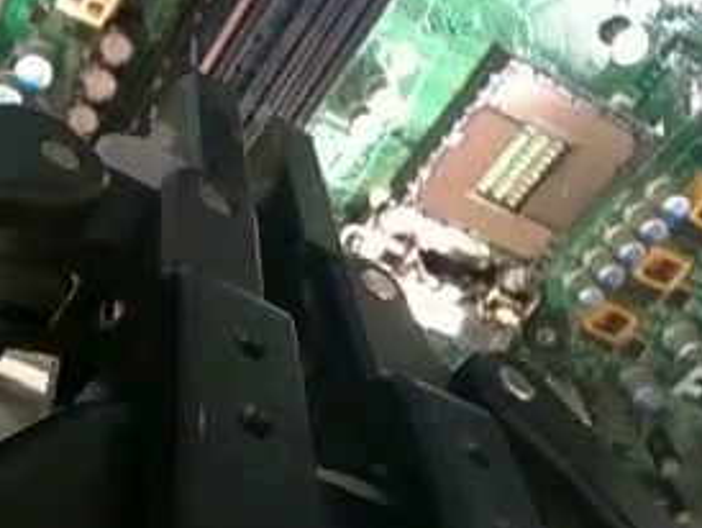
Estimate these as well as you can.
Relative to the camera, is point [577, 21] farther off than point [318, 198]? Reply YES or NO.
Answer: YES
How much distance separates the camera from point [344, 519]? Reply in plain English.
Answer: It's about 8.8 centimeters away.
Looking at this photo, is point [669, 180] farther from the camera than point [375, 454]? Reply YES or NO.
Answer: YES
From this vantage point, how far off is point [11, 401]? Reply in plain English.
Answer: It's 26.9 centimeters away.
Find the distance between point [577, 21] and point [318, 198]. Reply in plain English.
Answer: Around 10.0 centimeters, point to point.
Range to point [178, 231]? Reply in plain English.
Answer: Maybe 10.6 centimeters.
If you stretched a string from point [11, 401] straight to point [669, 180], how long would it be? Reply in plain English.
Answer: Looks like 17.6 centimeters.
